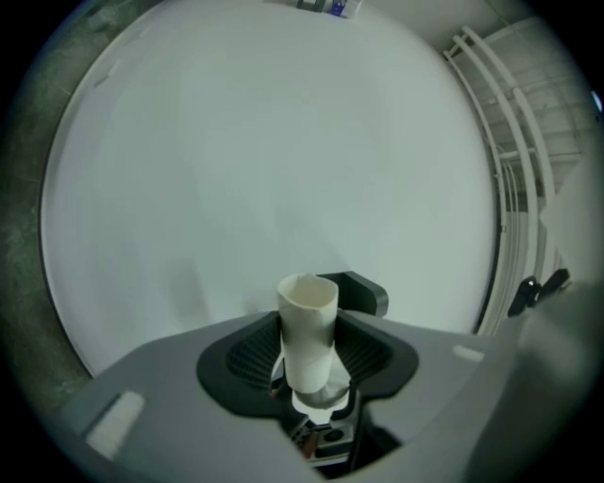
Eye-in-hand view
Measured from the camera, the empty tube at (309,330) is 3.6 inches away.
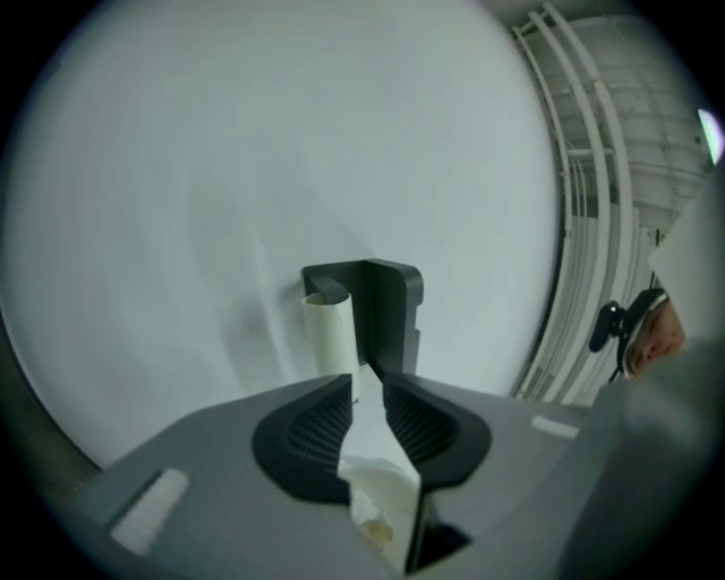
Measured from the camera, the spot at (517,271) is 14.2 inches away.
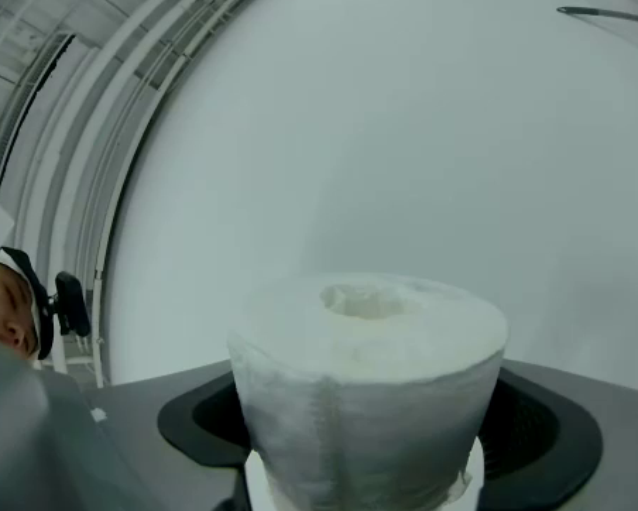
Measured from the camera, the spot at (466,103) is 8.3 inches away.
